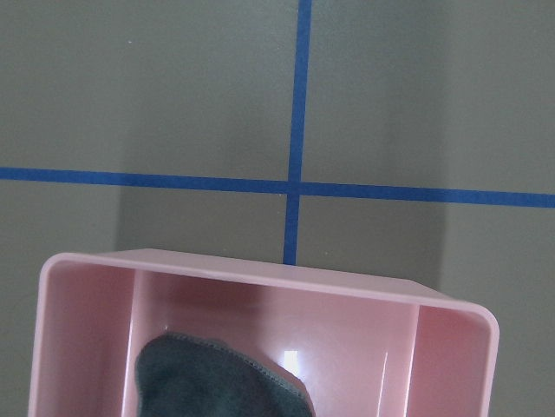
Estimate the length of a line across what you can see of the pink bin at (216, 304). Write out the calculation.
True size ≈ 24.7 cm
Edges: (36, 333), (498, 333)
Apparent size = 498 - 36 = 462 px
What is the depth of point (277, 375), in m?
0.308
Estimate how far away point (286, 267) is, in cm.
29.0
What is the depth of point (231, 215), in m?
0.316
